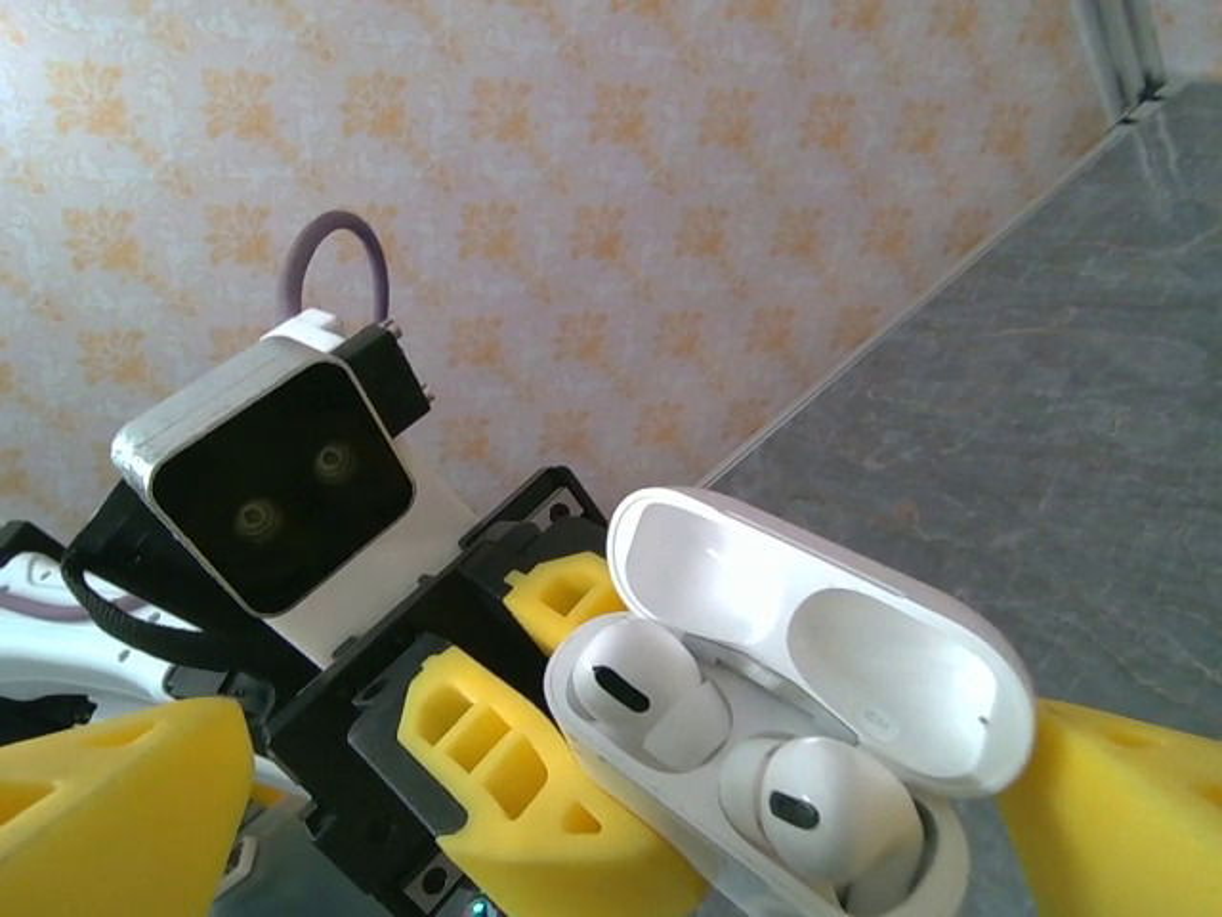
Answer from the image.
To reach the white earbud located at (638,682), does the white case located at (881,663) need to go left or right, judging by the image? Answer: Left
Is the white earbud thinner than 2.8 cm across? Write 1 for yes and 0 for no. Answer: 1
